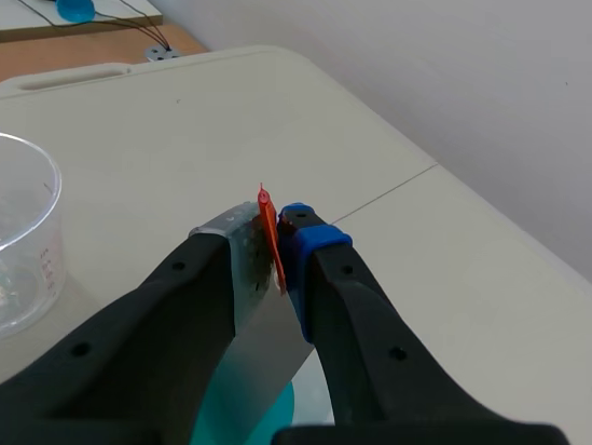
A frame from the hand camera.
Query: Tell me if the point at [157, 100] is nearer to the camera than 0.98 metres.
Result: yes
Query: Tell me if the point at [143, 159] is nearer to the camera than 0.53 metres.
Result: yes
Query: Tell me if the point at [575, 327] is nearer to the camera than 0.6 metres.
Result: yes
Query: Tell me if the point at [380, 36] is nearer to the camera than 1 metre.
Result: yes
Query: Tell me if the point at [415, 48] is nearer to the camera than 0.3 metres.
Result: no
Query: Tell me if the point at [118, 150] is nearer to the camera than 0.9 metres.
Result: yes
